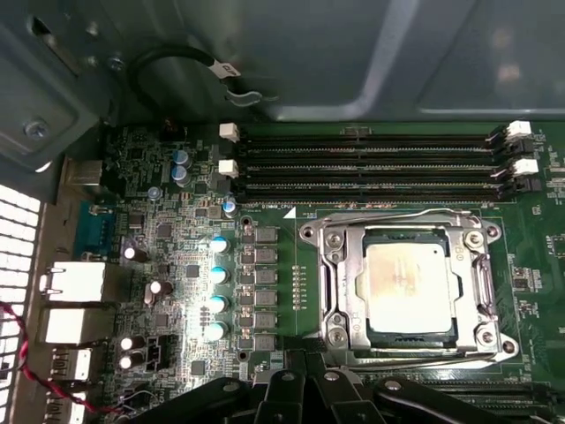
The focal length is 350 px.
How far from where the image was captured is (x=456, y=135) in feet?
0.62

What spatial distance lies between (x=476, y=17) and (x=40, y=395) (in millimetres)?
228

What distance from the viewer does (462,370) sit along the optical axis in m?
0.16

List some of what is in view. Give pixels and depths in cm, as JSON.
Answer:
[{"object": "cpu", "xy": [409, 280], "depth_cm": 16.6}]

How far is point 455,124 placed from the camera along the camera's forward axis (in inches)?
7.57

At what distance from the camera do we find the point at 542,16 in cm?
12.5

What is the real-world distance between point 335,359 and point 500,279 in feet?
0.30

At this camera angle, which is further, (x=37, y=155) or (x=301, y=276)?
(x=301, y=276)

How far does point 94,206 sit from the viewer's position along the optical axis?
0.18 meters

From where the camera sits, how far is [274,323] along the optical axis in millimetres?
166

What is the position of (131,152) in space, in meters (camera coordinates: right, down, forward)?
(-0.084, -0.036, 0.194)

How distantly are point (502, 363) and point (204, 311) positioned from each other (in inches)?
5.72

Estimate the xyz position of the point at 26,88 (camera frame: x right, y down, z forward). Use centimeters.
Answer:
(-8.4, -4.2, 11.3)

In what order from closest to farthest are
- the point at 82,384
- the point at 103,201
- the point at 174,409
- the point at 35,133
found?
1. the point at 174,409
2. the point at 35,133
3. the point at 82,384
4. the point at 103,201

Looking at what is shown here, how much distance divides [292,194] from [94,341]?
118 mm

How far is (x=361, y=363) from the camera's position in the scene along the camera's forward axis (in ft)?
0.54

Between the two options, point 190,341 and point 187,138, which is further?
point 187,138

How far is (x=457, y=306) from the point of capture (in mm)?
163
